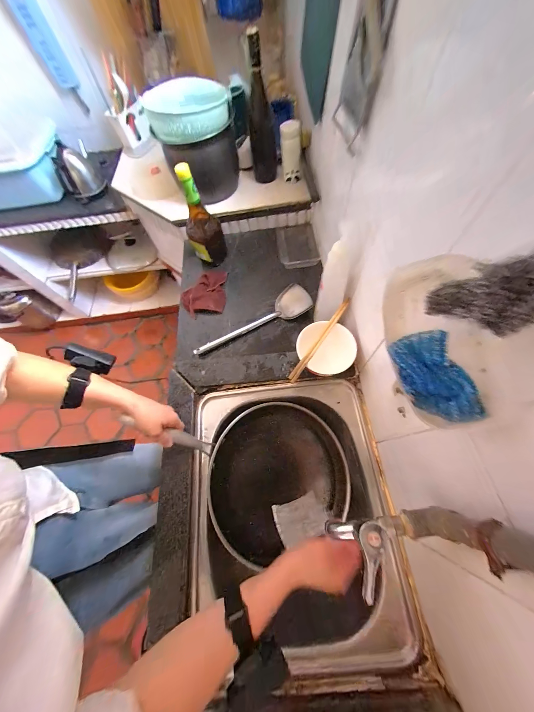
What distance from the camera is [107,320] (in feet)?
5.048

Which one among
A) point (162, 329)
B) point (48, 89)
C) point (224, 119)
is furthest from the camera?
point (162, 329)

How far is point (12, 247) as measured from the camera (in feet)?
3.666

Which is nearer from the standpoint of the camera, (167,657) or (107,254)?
(167,657)

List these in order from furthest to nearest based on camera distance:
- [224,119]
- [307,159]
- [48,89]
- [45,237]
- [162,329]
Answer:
[162,329]
[45,237]
[48,89]
[307,159]
[224,119]

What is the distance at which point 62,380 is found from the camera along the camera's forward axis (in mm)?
355

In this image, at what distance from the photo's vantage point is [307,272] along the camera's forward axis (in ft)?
2.364

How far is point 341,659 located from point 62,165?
1.547m

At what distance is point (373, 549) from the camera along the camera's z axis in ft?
0.785

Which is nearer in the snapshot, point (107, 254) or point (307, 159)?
point (307, 159)

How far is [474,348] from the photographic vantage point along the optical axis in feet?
0.678

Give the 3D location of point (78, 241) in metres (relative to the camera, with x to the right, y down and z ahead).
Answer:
(-0.945, -0.571, 1.174)

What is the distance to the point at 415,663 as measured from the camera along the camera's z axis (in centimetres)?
36.0

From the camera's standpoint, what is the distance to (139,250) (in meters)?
1.255

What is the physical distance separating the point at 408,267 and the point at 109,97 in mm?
1306

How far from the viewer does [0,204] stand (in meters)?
0.959

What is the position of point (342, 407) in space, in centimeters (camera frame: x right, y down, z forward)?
(17.2, 11.8, 53.5)

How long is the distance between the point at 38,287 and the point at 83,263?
0.301 m

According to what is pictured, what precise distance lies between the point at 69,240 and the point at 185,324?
1009mm

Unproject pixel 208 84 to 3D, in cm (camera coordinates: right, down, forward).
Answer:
(-16.6, -76.9, 66.5)

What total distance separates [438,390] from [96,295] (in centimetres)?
176.8

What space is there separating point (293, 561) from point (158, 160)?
1130 millimetres

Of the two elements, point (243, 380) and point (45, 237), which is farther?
point (45, 237)
